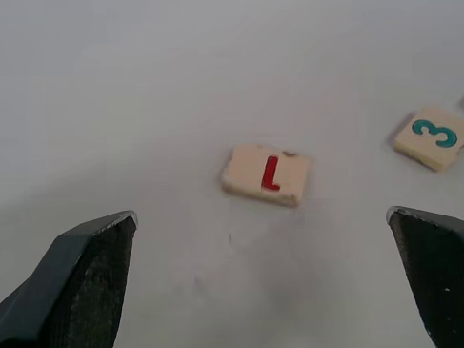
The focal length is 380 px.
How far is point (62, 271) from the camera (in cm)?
6.4
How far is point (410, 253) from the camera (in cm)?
8.9
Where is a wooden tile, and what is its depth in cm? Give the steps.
Location: (261, 173)
Opposite edges: (228, 164), (305, 183)
Apparent span = sqrt((305 - 228)^2 + (183 - 164)^2) = 79 px
Real span: about 3.5 cm
Depth = focal length * real span / apparent span = 380 * 3.5 / 79 = 16.8 cm
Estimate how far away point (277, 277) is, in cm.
13.7
